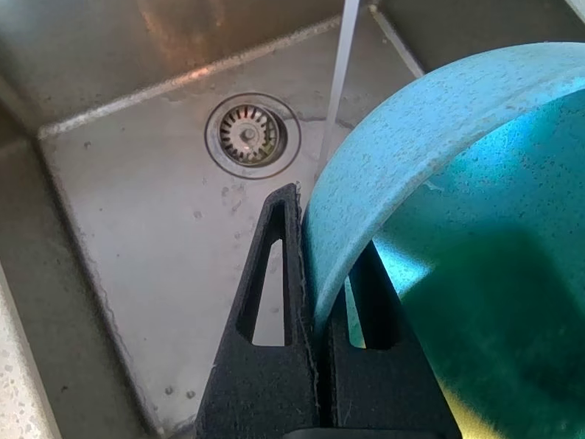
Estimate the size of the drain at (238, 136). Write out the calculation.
Actual size ≈ 12.0 cm
Edge pixels: (205, 136), (299, 136)
Size in the image = 299 - 205 = 94 px
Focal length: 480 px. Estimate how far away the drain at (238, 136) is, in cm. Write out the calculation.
Depth = focal length × actual size / size in the image = 480 × 12.0 / 94 = 61.3 cm
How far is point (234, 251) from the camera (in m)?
0.558
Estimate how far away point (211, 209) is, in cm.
57.4
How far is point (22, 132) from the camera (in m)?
0.518
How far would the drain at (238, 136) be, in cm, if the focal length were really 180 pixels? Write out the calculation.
Depth = focal length × actual size / size in the image = 180 × 12.0 / 94 = 23.0 cm
